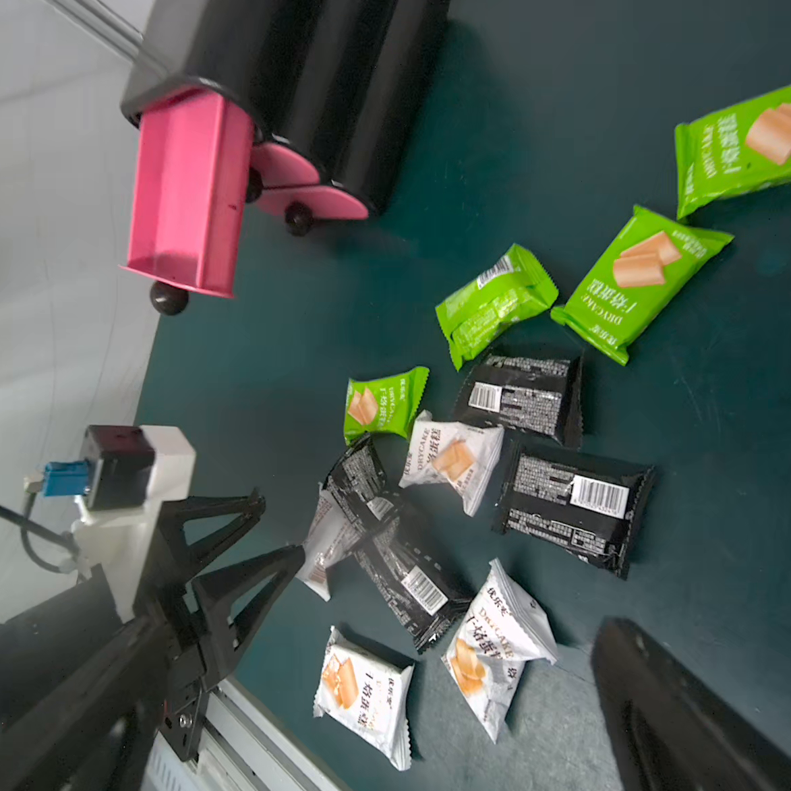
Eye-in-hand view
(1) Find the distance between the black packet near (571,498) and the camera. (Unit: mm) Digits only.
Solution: 252
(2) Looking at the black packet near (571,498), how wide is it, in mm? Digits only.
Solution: 51
